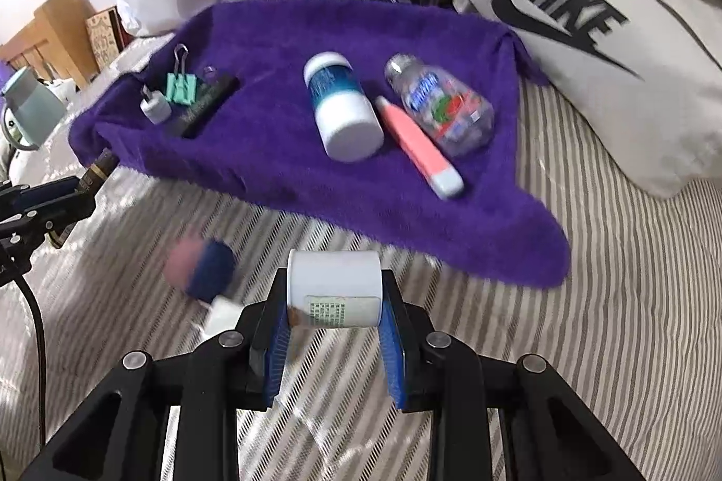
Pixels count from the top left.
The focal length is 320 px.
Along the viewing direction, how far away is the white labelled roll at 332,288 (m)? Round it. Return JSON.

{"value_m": 0.10}

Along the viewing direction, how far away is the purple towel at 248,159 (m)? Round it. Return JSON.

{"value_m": 0.17}

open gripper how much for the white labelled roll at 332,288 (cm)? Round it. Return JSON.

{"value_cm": 3}

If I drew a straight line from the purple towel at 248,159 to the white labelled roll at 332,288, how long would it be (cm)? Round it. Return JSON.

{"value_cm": 10}

